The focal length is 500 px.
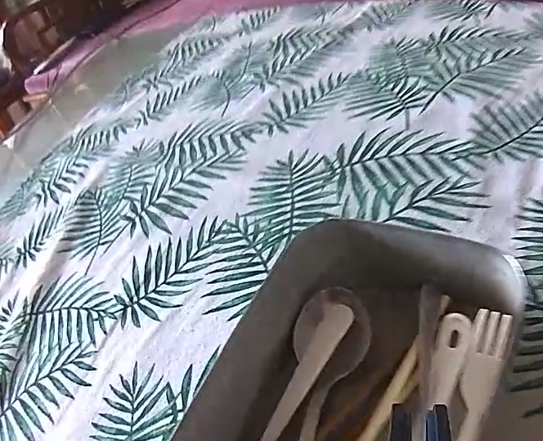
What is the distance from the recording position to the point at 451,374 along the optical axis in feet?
0.731

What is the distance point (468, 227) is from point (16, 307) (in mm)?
393

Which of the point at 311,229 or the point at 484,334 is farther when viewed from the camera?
the point at 311,229

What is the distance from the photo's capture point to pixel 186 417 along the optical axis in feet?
0.697

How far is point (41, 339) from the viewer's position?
0.380 meters

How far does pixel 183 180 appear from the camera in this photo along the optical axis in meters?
0.452

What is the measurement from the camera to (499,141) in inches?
13.59

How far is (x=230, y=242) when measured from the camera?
0.368m

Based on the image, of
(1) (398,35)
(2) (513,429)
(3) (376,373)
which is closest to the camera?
(2) (513,429)

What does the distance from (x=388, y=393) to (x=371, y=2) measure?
0.556m

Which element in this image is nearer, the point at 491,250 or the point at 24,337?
the point at 491,250

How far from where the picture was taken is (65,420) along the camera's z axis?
31.1cm

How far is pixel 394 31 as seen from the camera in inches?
21.12

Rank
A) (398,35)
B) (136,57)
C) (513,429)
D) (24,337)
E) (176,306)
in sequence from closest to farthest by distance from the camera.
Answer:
(513,429) → (176,306) → (24,337) → (398,35) → (136,57)

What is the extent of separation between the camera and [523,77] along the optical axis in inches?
15.69

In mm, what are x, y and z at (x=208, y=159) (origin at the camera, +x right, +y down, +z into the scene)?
(-60, -56, 462)

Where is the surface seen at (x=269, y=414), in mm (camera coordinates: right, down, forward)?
(-4, 98, 246)

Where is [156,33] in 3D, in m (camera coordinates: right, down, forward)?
(-0.226, -0.341, 0.869)

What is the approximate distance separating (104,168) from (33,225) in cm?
10.1

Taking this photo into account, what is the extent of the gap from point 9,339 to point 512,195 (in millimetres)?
416

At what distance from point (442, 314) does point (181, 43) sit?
651mm

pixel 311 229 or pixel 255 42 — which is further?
pixel 255 42

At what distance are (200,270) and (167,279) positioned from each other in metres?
0.029
